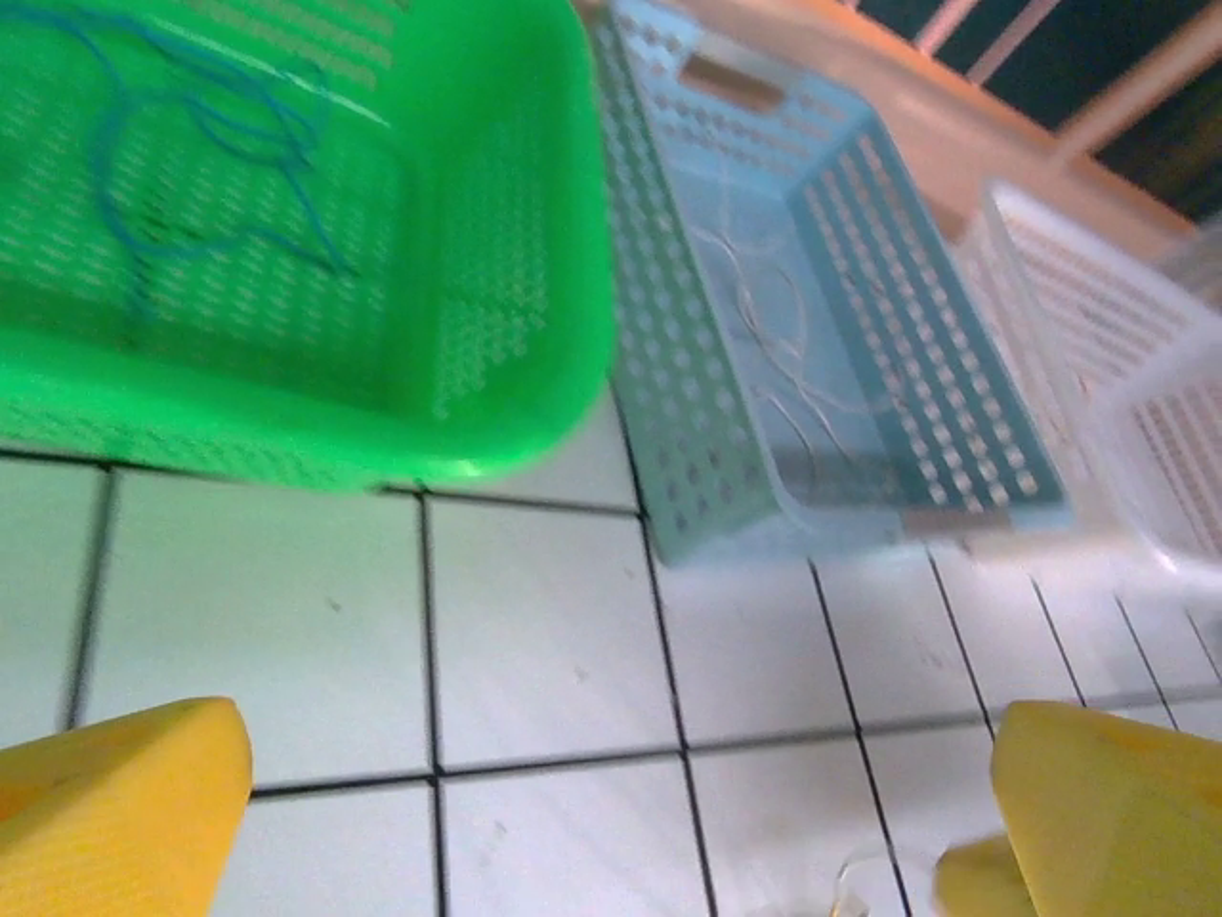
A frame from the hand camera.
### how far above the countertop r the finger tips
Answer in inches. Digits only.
6.6

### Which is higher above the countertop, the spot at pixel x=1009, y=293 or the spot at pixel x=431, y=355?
spot at pixel x=1009, y=293

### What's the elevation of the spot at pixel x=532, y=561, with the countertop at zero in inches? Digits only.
0.0

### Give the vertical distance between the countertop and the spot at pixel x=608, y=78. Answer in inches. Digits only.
2.5

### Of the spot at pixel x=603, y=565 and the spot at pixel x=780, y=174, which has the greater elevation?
spot at pixel x=780, y=174

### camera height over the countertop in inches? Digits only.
9.9

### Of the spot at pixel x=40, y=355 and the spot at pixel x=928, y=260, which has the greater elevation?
spot at pixel x=40, y=355

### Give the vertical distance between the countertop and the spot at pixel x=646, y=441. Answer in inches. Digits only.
0.6

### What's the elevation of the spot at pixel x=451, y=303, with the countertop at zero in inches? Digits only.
1.0

